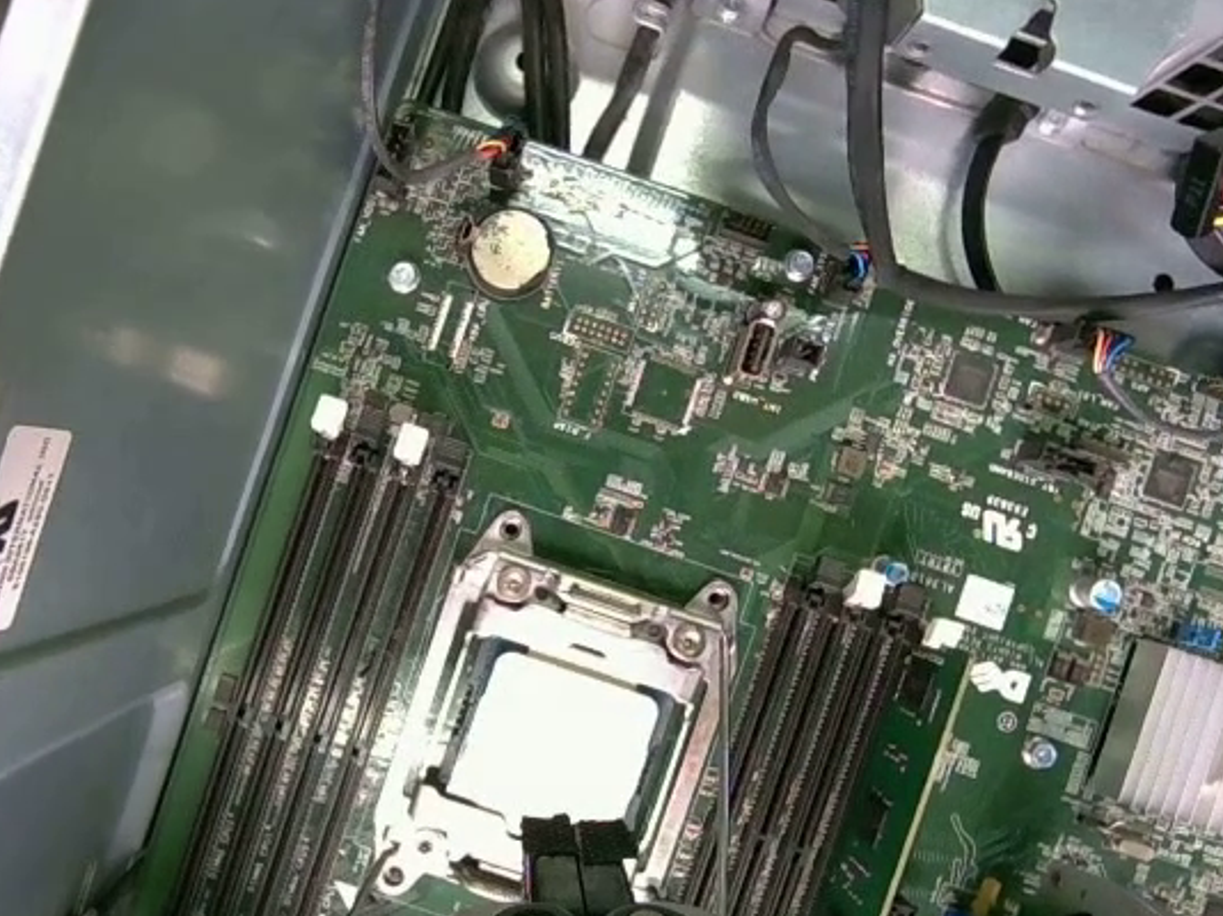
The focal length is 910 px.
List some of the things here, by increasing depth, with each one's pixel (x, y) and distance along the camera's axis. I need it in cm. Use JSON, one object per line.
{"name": "black cable", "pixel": [1001, 122], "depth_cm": 23.8}
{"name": "black cable", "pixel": [777, 72], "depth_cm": 24.2}

